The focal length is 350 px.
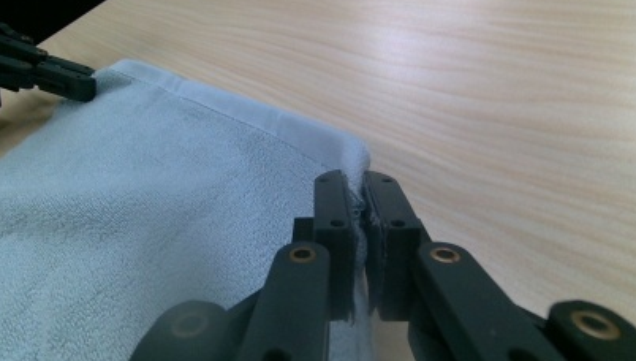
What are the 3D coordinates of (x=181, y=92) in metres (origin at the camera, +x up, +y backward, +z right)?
(0.065, -0.256, -0.102)

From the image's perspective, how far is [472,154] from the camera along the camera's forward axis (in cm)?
16.6

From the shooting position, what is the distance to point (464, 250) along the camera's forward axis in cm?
7.0

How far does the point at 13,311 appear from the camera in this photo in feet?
0.57

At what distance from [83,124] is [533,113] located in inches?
12.40

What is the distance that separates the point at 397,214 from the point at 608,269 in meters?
0.10

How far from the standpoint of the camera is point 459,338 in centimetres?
5.2

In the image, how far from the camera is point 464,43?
0.21m

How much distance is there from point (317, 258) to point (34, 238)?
21.1cm

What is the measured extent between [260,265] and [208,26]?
11.07 inches

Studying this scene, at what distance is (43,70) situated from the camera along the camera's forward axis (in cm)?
28.0

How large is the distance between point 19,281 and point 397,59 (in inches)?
9.94

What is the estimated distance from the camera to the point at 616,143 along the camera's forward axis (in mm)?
148

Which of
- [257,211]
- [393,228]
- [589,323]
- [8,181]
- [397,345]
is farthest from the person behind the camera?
[8,181]

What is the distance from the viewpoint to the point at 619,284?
0.12 m

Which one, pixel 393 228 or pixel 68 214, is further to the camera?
pixel 68 214

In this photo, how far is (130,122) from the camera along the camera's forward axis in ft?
0.83

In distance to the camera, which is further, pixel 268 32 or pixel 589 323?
pixel 268 32

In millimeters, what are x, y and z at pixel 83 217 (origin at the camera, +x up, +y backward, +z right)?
(-21, -196, -133)

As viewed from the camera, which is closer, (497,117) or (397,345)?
(397,345)

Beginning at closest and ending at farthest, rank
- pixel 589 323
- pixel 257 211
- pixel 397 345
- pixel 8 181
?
pixel 589 323 < pixel 397 345 < pixel 257 211 < pixel 8 181

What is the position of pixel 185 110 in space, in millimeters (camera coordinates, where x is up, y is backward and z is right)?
(49, -241, -92)

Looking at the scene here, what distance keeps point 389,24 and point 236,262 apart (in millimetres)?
199
